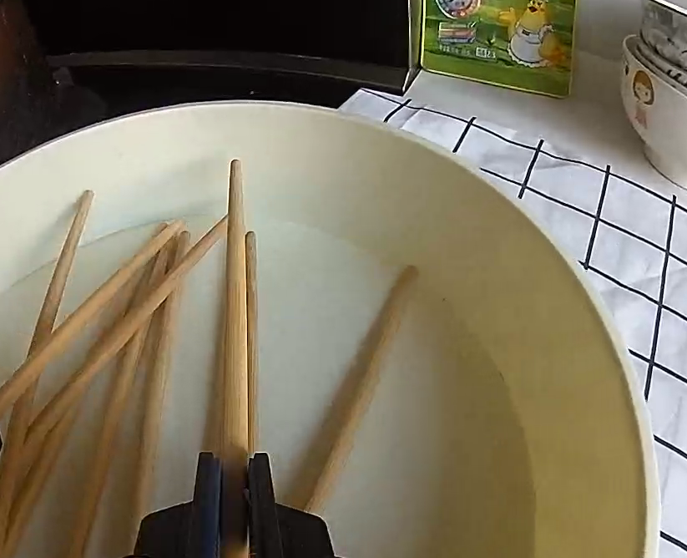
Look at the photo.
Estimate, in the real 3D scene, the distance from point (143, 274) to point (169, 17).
32.9 cm
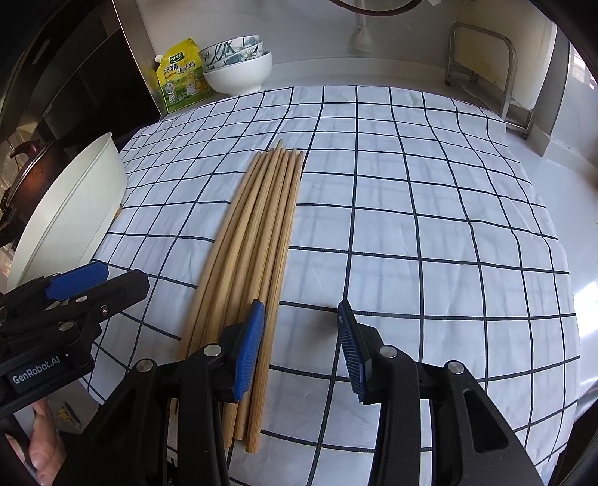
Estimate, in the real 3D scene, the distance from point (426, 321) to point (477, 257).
6.5 cm
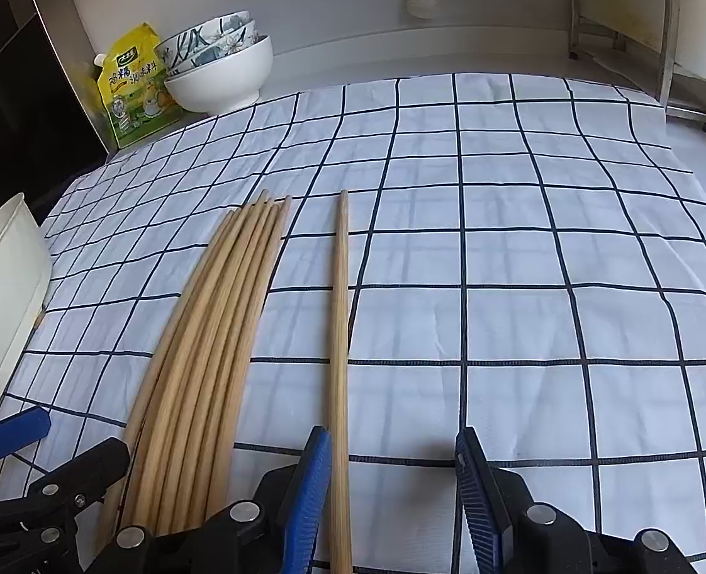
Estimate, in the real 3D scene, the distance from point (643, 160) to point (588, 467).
22.5 cm
